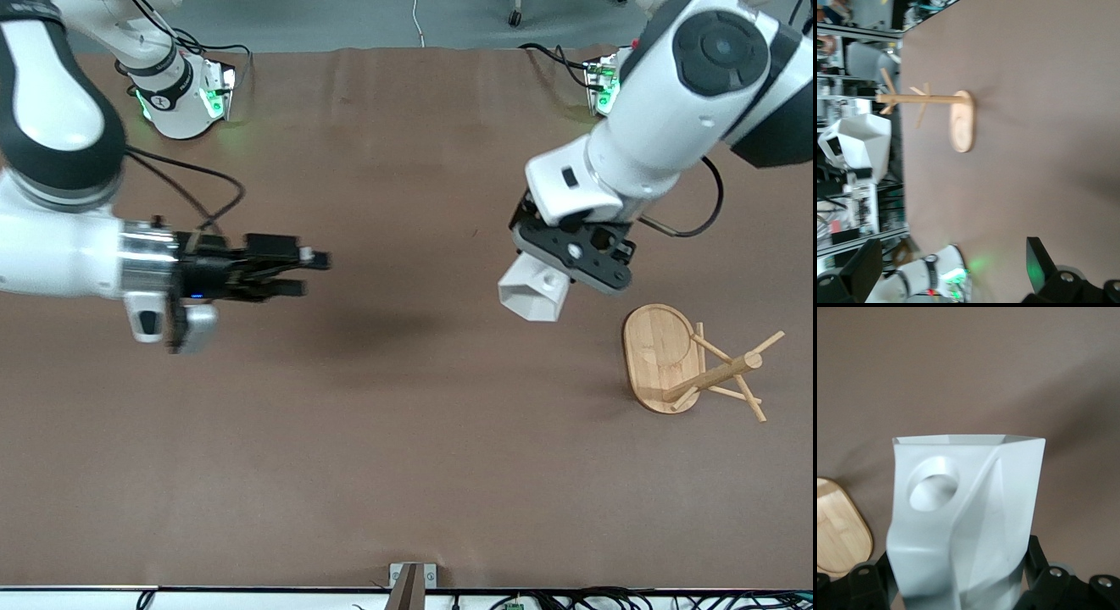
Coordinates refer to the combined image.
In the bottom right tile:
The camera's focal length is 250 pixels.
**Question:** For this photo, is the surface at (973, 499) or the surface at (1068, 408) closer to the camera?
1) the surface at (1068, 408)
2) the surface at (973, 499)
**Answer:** 2) the surface at (973, 499)

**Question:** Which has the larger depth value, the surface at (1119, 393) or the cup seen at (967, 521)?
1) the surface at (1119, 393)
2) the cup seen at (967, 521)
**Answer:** 1) the surface at (1119, 393)

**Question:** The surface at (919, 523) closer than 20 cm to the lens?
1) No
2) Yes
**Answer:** 2) Yes

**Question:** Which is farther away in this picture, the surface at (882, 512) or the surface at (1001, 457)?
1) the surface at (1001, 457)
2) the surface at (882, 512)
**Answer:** 2) the surface at (882, 512)

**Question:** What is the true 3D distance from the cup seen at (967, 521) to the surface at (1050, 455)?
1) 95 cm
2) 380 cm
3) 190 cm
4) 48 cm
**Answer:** 4) 48 cm

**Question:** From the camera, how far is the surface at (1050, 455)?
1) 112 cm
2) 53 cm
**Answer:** 2) 53 cm

